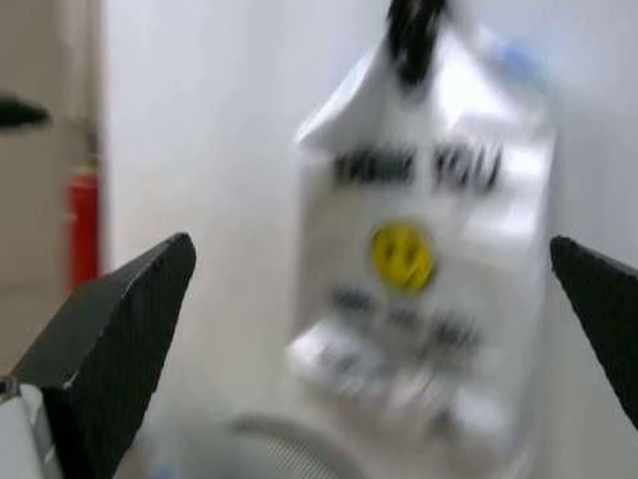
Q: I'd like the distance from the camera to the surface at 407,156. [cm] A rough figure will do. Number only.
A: 52
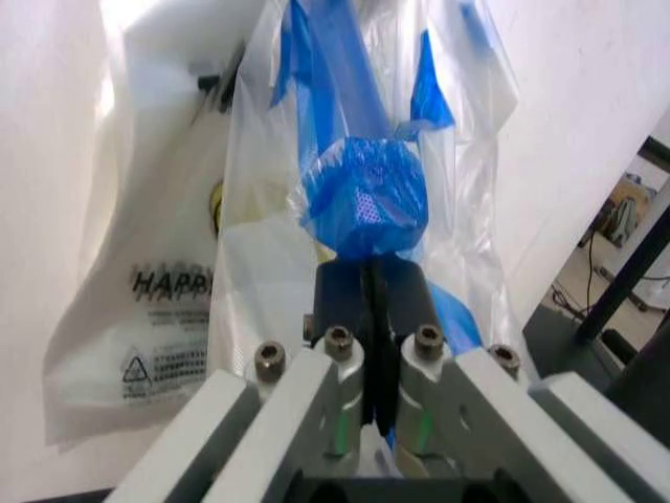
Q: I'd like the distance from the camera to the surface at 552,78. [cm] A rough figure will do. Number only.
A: 37
